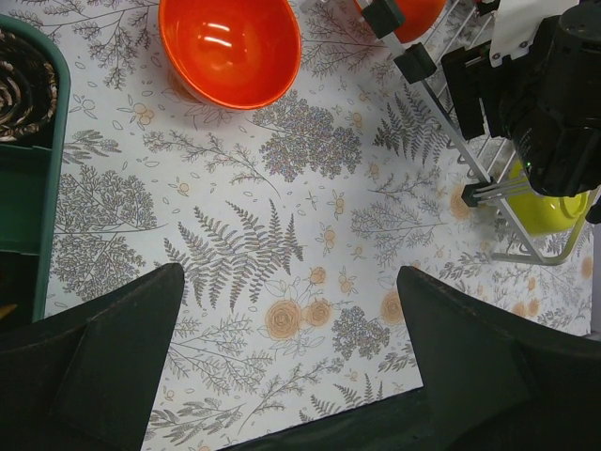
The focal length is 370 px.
Find the depth of the surface at (379, 200). I need it in cm. 41.8
Depth estimate for the surface at (263, 60), please. I need it in cm. 30.8
What's the depth to the surface at (298, 334)? I need it in cm. 37.5
How much extra depth does the surface at (369, 138) have over the surface at (211, 165)? I need it in cm. 8.2
So how far away from us is the surface at (254, 233) in this picture? I need it in cm. 34.8
